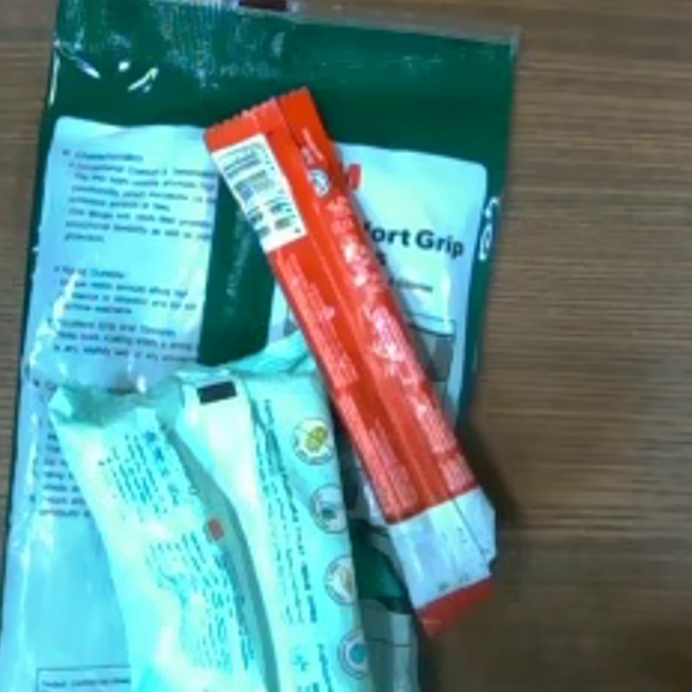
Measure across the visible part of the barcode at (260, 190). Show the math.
Physical size ~ 3.1 cm
Endpoints: (237, 144), (287, 243)
Size in the image = sqrt((287 - 237)**2 + (243 - 144)**2) = 111 px
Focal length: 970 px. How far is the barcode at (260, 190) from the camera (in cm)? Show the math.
Depth = focal length * physical size / size in the image = 970 * 3.1 / 111 = 27.1 cm
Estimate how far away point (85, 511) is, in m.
0.271
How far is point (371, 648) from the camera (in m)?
0.272
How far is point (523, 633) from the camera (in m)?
0.300
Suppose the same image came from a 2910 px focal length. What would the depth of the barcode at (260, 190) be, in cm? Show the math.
Depth = focal length * physical size / size in the image = 2910 * 3.1 / 111 = 81.3 cm
